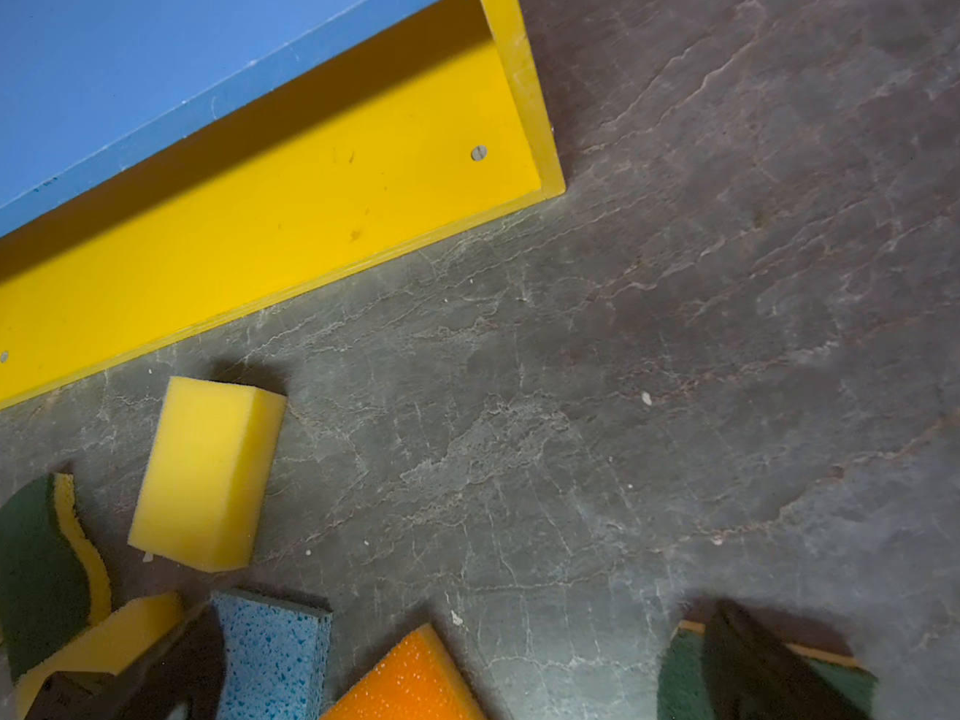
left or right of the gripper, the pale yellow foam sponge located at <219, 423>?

Left!

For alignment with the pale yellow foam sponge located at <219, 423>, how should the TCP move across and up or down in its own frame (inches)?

It's 5.6in left and 2.9in down.

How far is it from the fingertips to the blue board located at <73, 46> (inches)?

Looks like 11.0in.

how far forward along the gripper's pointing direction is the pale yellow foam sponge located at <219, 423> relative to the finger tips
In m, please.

0.181m more.

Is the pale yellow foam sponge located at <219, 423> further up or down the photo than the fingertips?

In the photo, the pale yellow foam sponge located at <219, 423> appears further up.

